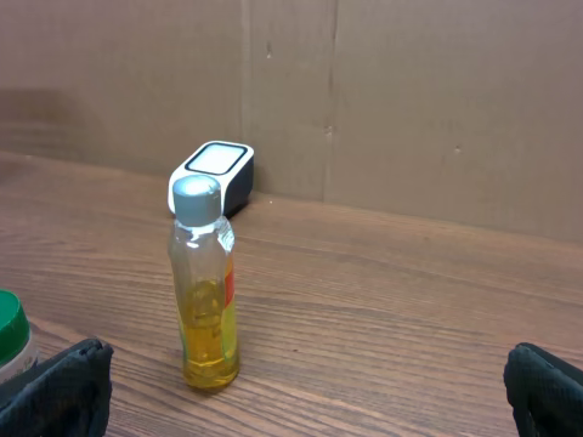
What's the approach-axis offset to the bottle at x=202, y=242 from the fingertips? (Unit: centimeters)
around 16.0 centimeters
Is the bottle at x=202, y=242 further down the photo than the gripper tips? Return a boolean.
false
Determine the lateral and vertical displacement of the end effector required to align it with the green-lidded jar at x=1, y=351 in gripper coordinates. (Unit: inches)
left by 7.6 inches; down by 4.0 inches
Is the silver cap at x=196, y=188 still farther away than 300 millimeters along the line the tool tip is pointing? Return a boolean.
false
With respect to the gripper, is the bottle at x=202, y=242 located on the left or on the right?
left
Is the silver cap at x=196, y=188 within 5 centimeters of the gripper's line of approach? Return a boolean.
false
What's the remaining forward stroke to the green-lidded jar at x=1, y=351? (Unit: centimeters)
around 10.7 centimeters
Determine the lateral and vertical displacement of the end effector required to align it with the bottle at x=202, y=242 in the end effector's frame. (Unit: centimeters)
left by 7.9 centimeters; down by 5.4 centimeters
